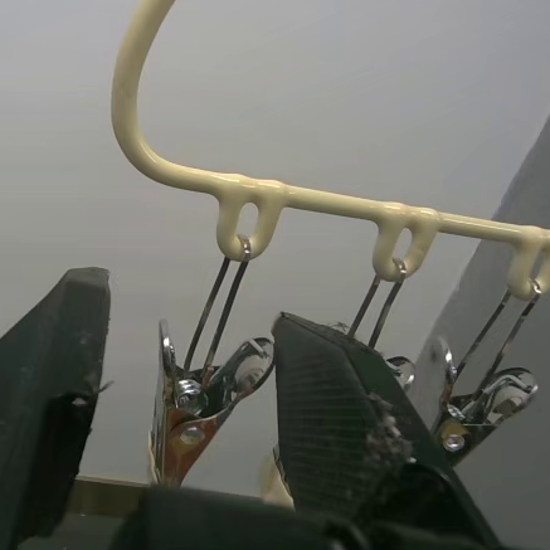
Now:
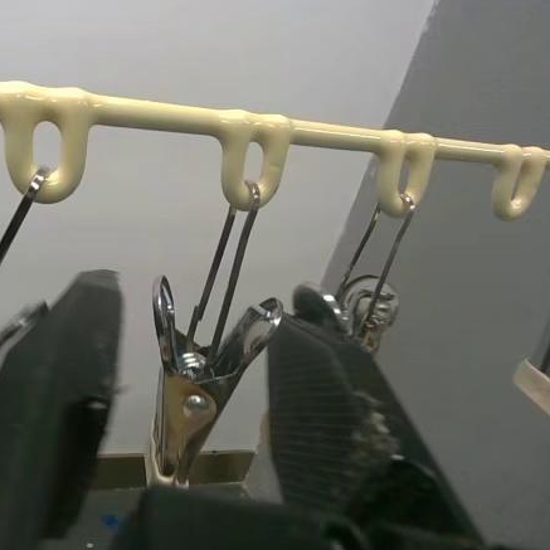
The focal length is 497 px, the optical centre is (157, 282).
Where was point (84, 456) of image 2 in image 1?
on the gripper
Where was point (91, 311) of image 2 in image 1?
on the gripper
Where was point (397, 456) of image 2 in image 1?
on the gripper
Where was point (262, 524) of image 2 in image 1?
on the gripper
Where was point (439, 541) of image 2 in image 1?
on the gripper
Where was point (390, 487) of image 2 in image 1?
on the gripper
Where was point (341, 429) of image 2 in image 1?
on the gripper
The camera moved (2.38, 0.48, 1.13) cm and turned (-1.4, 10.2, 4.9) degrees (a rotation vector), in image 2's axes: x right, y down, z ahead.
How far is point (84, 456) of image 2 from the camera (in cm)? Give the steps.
Same point in image 1: it moves with the camera, so can't triangulate
Depth by eye: about 6.8 cm
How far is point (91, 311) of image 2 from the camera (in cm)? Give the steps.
Same point in image 1: it moves with the camera, so can't triangulate
Depth by eye: about 8.3 cm
